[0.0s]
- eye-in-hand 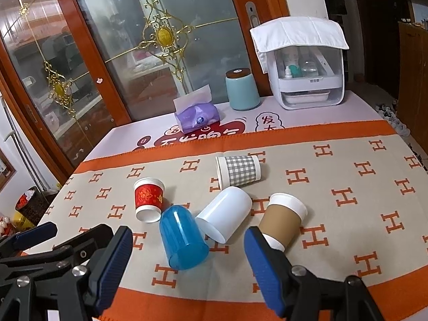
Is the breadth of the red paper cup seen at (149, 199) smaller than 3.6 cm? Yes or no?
no
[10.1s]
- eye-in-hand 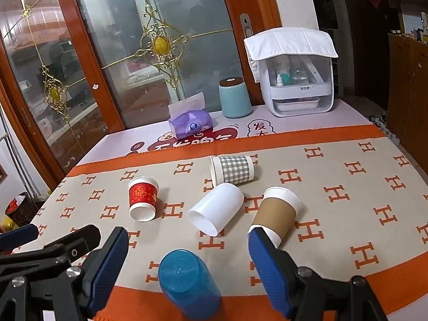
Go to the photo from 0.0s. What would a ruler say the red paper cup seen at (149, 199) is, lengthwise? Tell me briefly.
Estimated 9.9 cm.
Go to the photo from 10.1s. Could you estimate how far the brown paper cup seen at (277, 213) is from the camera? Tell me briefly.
28.9 cm or so.
